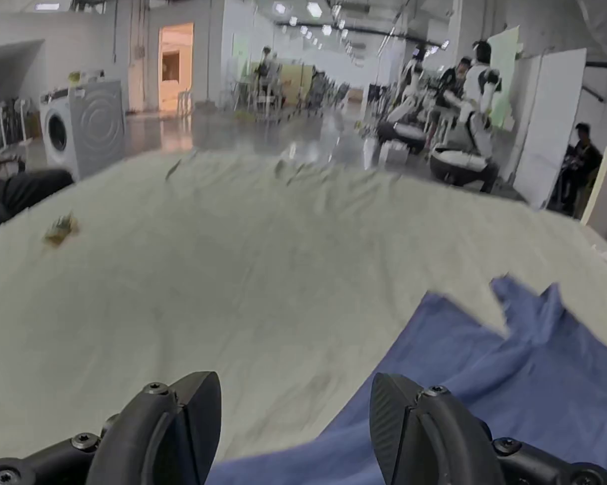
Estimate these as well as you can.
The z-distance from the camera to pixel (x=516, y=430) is 0.212 m.
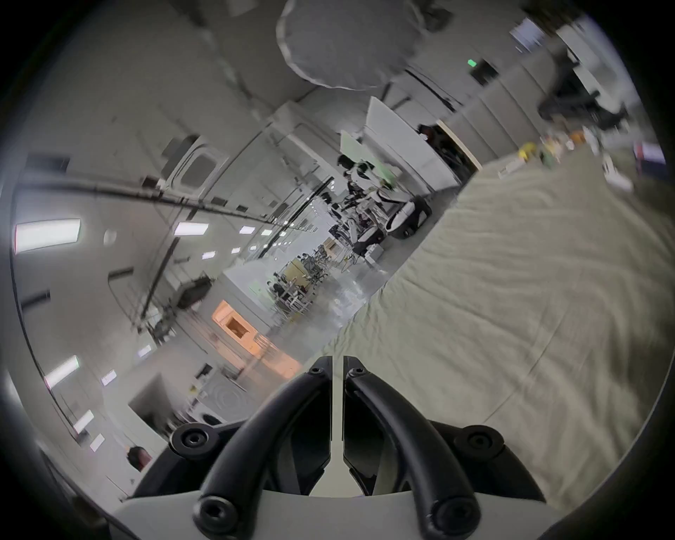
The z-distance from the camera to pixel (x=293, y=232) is 7.567 m.
